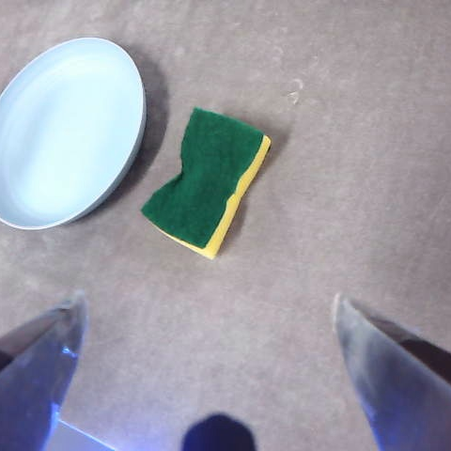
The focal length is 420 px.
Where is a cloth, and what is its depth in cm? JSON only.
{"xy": [207, 181], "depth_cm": 31.5}
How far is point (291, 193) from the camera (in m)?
0.322
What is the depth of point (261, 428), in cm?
28.4
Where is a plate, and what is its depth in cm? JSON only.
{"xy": [62, 131], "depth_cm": 43.6}
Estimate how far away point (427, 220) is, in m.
0.278
